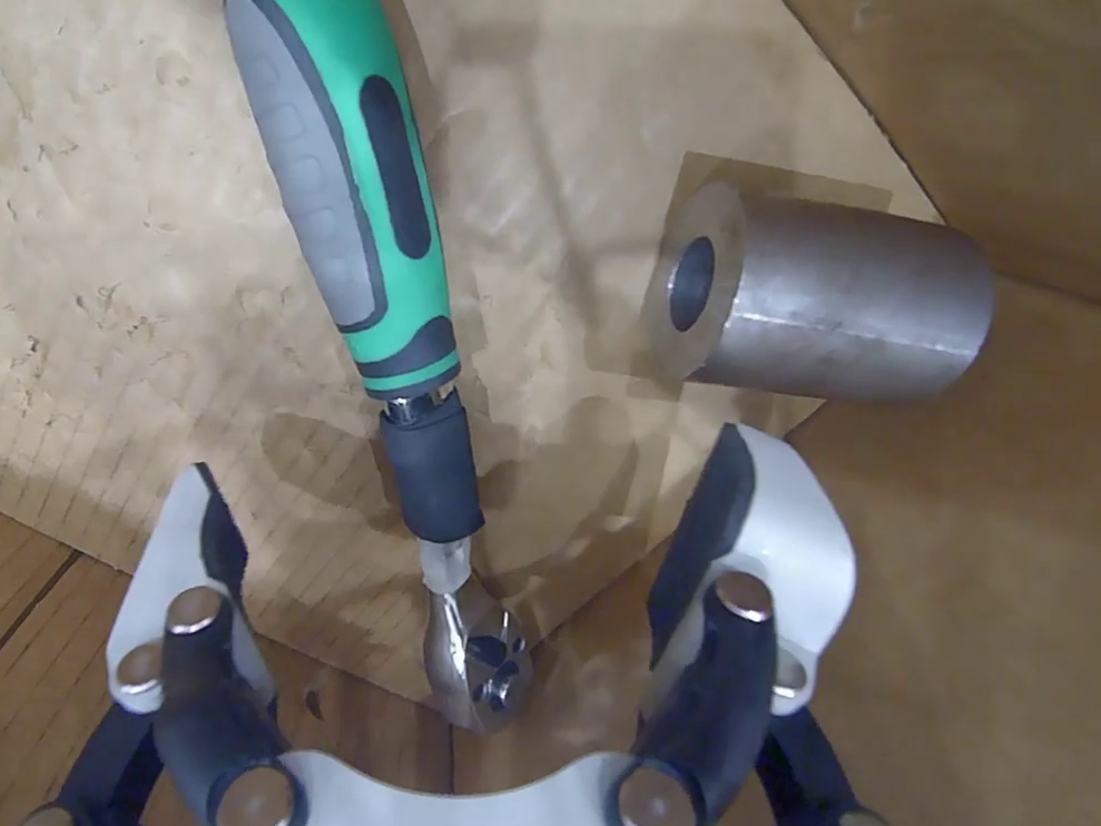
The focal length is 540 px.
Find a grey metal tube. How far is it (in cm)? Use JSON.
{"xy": [831, 312], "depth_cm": 9.7}
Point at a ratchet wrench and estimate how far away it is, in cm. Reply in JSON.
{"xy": [340, 164], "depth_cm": 8.9}
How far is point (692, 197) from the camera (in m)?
0.114
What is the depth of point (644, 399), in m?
0.145
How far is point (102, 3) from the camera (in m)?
0.098
